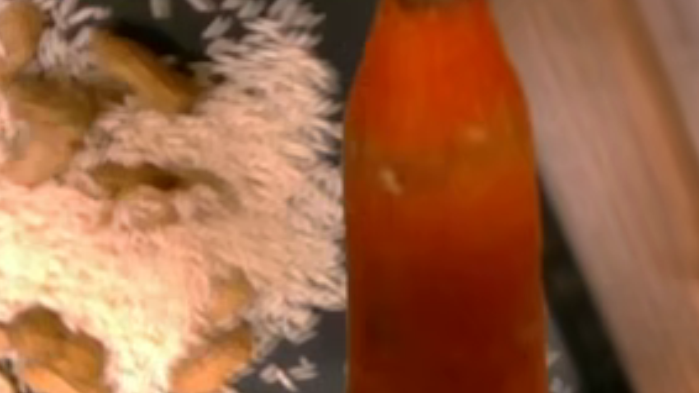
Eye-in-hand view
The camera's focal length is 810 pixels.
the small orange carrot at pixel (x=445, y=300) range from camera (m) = 0.074
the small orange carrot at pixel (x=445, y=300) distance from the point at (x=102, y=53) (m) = 0.158
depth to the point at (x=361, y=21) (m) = 0.210
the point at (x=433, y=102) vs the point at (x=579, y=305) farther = point at (x=579, y=305)
